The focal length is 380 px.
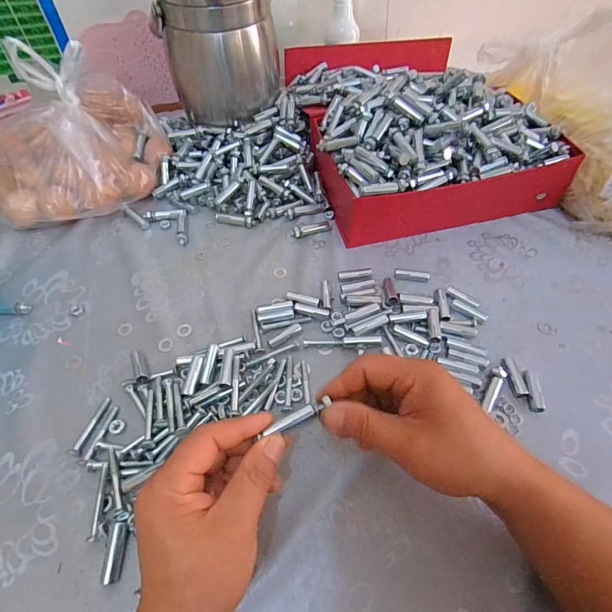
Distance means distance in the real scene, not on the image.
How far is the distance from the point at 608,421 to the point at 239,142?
0.547 meters

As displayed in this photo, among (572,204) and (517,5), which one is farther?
(517,5)

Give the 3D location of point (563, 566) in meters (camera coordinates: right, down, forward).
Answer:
(0.164, 0.166, 0.241)

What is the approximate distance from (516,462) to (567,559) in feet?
0.223

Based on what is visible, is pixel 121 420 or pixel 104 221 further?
pixel 104 221

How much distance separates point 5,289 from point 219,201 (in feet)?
0.892

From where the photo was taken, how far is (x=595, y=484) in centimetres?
31.7

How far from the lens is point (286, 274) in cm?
45.4

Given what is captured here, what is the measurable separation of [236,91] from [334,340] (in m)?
0.411

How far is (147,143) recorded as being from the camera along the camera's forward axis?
55.7 centimetres

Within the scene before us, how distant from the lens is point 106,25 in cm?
59.8

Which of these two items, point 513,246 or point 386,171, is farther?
point 513,246

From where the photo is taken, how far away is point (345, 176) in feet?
1.436

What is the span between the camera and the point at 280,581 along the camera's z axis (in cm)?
28.0

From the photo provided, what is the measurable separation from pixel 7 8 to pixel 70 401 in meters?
0.594

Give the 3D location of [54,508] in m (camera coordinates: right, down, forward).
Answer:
(-0.206, 0.166, 0.310)

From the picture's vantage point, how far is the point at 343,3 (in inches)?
23.94

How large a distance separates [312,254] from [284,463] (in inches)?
9.86

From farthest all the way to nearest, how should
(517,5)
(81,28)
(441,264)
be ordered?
(517,5) > (81,28) > (441,264)

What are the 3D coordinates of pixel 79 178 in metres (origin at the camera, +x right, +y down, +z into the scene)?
(-0.284, -0.160, 0.476)

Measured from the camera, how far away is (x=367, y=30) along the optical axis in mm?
699

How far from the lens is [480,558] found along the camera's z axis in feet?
0.943

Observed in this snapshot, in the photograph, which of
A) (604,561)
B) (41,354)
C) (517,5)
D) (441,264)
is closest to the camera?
(604,561)
